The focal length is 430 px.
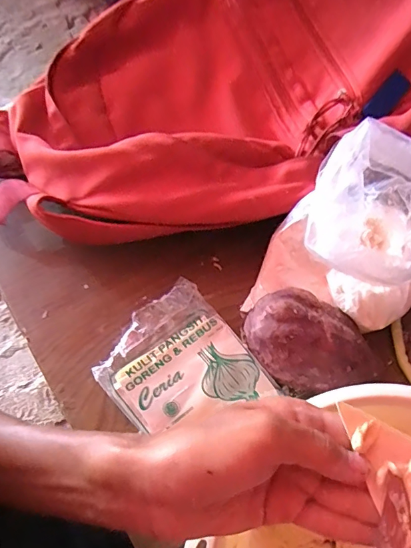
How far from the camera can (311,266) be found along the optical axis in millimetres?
395

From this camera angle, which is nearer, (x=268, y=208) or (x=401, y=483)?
(x=401, y=483)

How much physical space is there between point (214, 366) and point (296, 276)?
0.386ft

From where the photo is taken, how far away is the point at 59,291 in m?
0.436

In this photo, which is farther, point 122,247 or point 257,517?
point 122,247

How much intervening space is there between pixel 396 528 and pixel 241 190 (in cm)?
29.6

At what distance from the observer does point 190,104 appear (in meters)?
0.524

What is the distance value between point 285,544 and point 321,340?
0.547 ft

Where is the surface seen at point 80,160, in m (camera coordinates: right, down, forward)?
(-0.102, -0.090, 0.404)

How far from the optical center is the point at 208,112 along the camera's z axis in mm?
521

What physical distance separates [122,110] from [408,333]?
0.375 metres

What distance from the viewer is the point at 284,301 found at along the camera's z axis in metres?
0.346

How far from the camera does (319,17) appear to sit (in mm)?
511

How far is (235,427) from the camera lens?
0.195 m

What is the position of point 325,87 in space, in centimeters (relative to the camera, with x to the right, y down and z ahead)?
(13.2, -19.4, 50.3)

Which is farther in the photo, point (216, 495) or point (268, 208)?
point (268, 208)

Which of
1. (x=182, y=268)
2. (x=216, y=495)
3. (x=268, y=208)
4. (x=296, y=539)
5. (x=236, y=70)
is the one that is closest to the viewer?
(x=216, y=495)

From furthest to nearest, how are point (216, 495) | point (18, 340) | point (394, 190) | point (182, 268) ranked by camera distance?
point (18, 340), point (182, 268), point (394, 190), point (216, 495)

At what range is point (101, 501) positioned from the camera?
21.0cm

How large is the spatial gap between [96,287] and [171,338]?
123 mm

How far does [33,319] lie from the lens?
42.1 centimetres

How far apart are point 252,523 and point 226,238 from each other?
0.963 ft

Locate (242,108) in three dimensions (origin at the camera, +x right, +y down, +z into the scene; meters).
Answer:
(0.043, -0.170, 0.503)
